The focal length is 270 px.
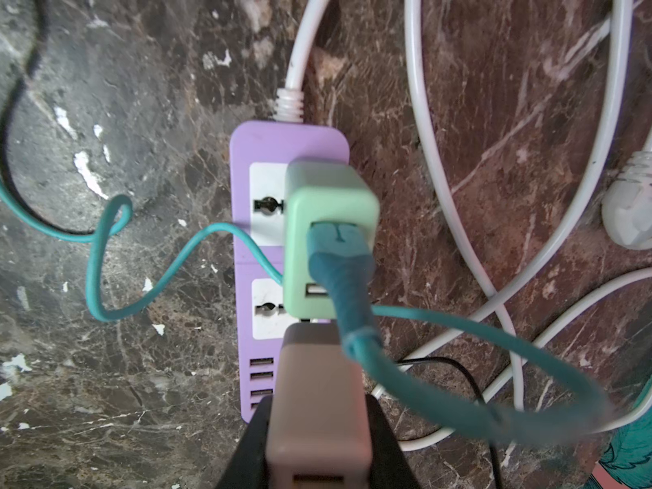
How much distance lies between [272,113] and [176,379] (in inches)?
6.53

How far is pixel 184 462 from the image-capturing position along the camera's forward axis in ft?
0.672

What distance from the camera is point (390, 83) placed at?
139mm

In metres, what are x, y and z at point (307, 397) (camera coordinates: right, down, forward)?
(-0.005, 0.038, 0.072)

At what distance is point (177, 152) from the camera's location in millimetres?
128

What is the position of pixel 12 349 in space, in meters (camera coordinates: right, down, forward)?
(-0.177, 0.055, 0.144)

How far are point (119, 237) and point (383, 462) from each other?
148 mm

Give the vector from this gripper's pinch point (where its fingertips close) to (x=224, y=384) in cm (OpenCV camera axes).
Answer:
(-6.8, 3.8, 9.2)

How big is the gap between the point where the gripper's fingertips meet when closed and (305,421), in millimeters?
31

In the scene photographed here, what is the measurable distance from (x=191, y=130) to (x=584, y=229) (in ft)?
0.857

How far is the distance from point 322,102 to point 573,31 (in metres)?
0.135

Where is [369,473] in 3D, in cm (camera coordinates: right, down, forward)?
(1.0, 5.1, 6.4)

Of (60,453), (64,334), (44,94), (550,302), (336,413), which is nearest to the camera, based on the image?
(336,413)

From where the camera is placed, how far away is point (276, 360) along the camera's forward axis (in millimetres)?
149

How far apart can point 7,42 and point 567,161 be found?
11.19 inches

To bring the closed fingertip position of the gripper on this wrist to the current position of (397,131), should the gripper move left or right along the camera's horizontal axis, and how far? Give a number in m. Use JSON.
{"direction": "right", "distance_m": 0.041}

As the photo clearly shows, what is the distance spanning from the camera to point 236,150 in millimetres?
106

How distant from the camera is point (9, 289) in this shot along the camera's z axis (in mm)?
133

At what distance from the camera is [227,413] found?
0.643ft

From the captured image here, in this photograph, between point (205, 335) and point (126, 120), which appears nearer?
point (126, 120)

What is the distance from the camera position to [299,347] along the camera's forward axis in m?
0.087

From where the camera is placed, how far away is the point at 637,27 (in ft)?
0.514

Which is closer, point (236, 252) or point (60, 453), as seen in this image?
point (236, 252)

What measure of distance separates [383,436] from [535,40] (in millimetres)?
186

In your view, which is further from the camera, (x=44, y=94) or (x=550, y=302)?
(x=550, y=302)

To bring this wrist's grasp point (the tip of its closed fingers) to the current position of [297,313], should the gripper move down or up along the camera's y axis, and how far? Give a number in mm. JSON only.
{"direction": "up", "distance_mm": 33}

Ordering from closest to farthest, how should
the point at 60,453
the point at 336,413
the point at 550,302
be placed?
1. the point at 336,413
2. the point at 60,453
3. the point at 550,302
